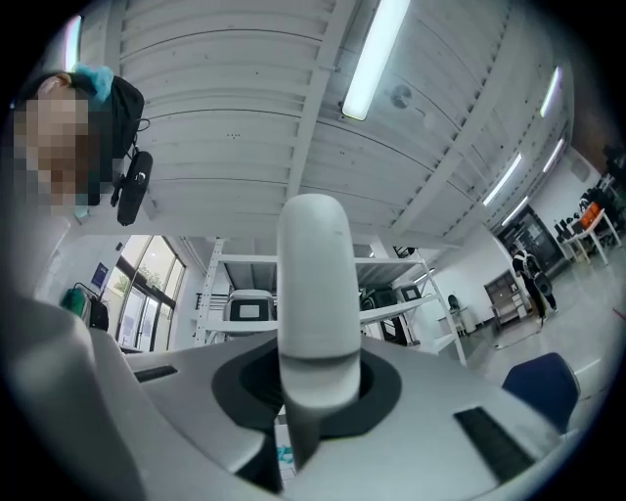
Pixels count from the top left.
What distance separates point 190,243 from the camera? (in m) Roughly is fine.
about 4.5 meters
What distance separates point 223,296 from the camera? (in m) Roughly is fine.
about 5.7 meters
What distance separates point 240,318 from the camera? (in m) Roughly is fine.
about 0.7 meters
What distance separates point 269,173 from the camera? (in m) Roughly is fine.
about 1.4 meters
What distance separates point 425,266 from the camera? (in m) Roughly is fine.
about 1.4 meters
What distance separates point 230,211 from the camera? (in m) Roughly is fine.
about 1.7 meters
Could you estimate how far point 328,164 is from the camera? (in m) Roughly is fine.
about 1.5 meters
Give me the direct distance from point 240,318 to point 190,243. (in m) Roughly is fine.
about 5.6 meters
